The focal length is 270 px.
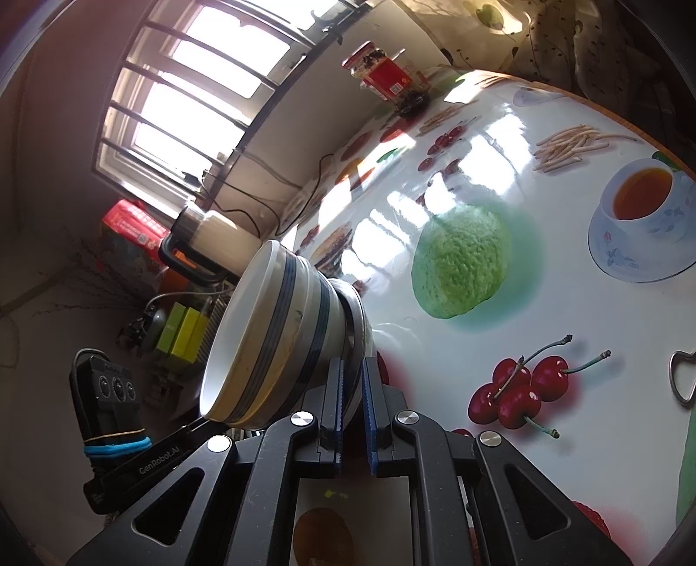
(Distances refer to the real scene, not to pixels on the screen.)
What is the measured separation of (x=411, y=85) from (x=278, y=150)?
42.2cm

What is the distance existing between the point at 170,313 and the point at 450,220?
0.760 m

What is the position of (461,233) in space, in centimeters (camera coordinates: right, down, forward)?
(7.5, -4.1, 16.2)

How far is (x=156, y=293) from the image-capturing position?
724 millimetres

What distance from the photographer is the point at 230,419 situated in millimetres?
103

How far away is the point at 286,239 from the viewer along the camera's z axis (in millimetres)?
514

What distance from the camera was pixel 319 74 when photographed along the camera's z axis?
1.510ft

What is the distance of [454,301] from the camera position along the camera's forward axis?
0.473 feet

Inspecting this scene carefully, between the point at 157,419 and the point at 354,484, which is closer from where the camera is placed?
the point at 354,484

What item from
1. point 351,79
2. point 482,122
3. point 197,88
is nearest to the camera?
point 482,122

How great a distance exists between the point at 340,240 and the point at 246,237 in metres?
0.401

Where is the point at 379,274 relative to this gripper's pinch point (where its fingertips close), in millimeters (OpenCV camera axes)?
(25, -54, 84)

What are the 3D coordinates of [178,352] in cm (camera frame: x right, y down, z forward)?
(-45.3, 15.1, 60.0)

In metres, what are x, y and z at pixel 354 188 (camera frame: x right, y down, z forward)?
(0.009, -0.151, 0.357)

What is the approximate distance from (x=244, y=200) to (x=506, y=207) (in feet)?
2.454

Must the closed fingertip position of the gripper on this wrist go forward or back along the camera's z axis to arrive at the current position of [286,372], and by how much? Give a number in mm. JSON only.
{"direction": "back", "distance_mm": 25}

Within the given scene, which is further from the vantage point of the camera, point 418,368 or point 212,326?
point 212,326

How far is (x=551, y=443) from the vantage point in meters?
0.069

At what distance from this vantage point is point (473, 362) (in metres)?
0.117

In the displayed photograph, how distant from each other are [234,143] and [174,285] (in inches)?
17.93

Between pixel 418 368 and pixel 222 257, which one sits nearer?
pixel 418 368

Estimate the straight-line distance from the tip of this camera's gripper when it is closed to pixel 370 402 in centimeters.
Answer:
4.2

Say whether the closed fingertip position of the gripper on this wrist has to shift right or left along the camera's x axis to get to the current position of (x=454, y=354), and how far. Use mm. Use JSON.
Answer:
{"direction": "right", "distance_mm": 54}

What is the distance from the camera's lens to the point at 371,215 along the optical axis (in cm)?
27.5

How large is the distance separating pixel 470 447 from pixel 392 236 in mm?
186

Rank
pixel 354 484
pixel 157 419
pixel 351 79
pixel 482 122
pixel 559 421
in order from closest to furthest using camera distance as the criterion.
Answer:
pixel 559 421, pixel 354 484, pixel 482 122, pixel 351 79, pixel 157 419

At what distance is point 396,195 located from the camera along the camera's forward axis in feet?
0.833
